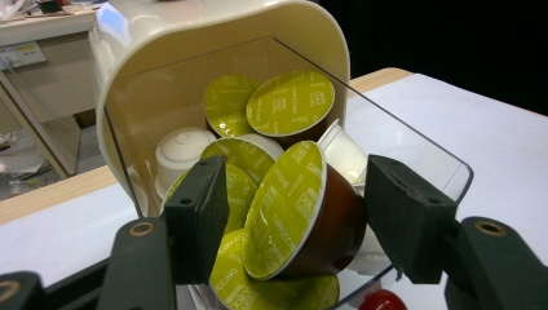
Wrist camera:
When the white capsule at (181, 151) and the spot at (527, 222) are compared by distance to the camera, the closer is the white capsule at (181, 151).
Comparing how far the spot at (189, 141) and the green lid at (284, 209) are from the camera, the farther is the spot at (189, 141).
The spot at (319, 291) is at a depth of 8.7 centimetres.
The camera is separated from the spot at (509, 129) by 37.5 centimetres.
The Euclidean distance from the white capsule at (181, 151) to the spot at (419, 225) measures 13.1 centimetres.
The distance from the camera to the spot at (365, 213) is 9.1 centimetres.
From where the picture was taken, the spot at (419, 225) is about 6.7 centimetres away.
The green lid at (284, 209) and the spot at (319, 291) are 2.8 centimetres apart.
